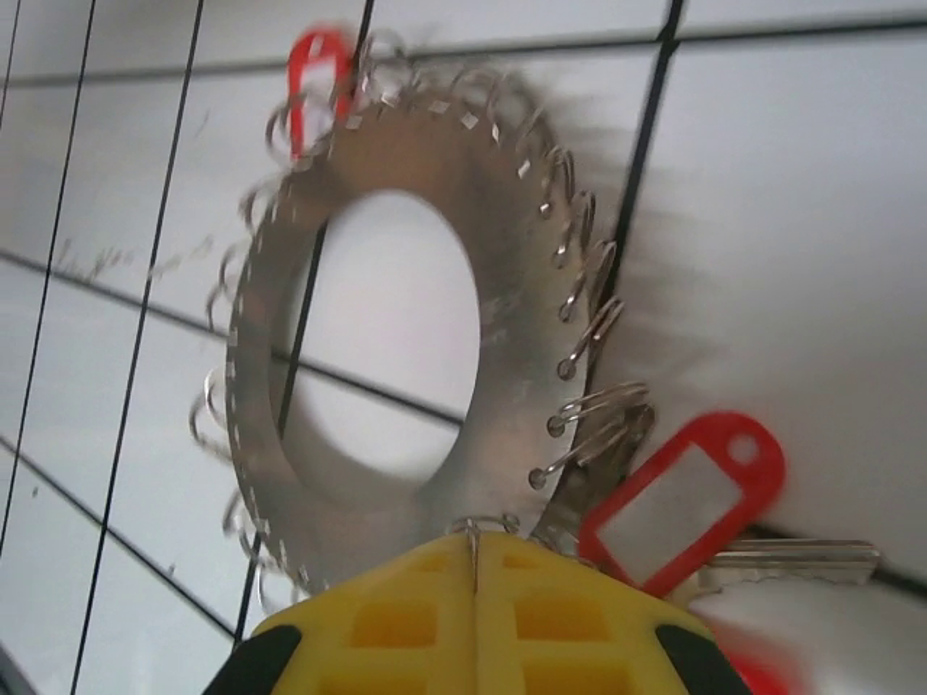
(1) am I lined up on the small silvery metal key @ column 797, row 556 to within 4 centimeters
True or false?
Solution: false
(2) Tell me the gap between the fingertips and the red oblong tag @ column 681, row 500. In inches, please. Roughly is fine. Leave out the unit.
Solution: 2
